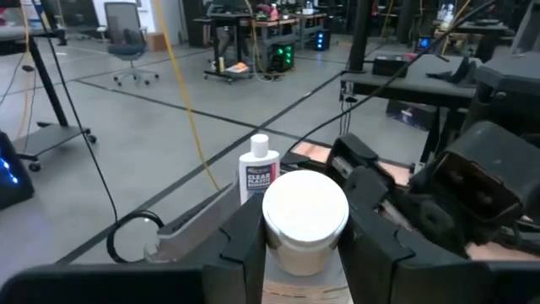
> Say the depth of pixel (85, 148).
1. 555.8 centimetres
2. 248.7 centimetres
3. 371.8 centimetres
2
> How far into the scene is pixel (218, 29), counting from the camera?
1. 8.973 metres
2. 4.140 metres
2
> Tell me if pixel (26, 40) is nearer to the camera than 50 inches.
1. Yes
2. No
2
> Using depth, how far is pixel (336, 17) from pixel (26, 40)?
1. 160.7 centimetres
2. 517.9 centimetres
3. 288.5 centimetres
2
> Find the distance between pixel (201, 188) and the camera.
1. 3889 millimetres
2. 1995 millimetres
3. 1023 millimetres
2
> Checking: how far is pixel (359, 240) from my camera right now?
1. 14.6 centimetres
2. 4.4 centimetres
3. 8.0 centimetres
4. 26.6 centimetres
3
